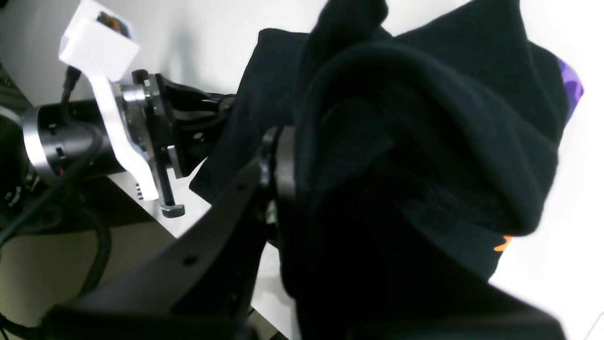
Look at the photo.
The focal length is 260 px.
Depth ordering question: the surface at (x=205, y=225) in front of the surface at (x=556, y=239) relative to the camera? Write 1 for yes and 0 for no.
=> 1
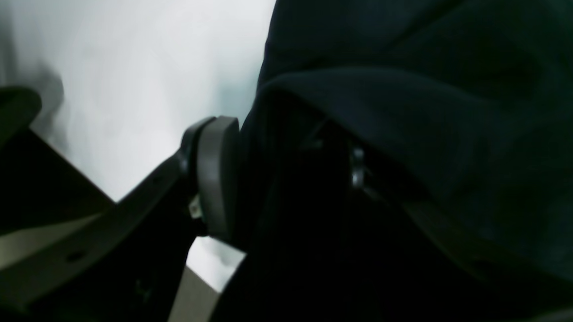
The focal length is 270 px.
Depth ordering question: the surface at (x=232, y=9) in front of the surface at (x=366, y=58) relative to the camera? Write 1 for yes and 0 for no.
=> 0
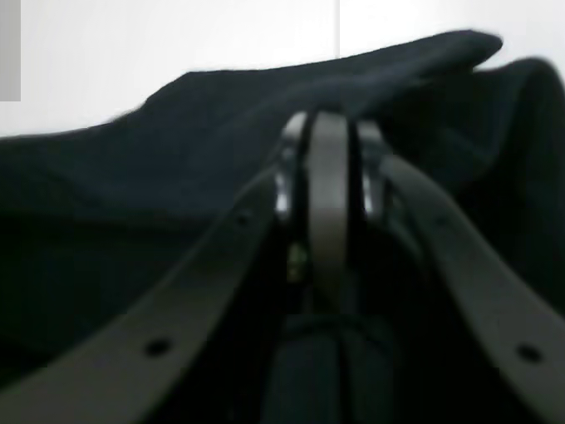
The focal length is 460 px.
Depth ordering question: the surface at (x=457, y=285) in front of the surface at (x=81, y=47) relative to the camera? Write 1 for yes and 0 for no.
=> 1
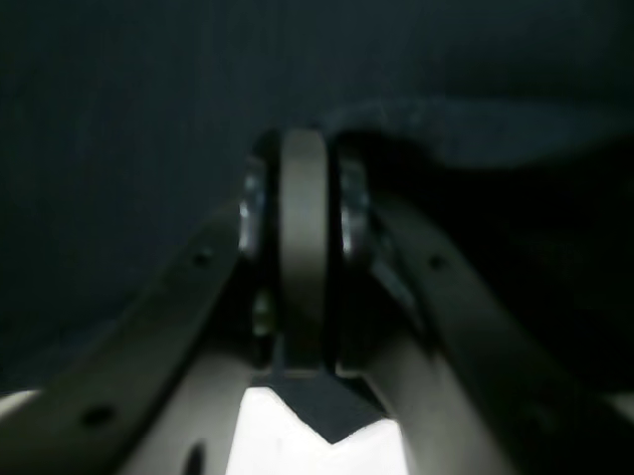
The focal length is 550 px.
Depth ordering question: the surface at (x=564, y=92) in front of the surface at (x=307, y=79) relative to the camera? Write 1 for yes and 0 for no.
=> 1
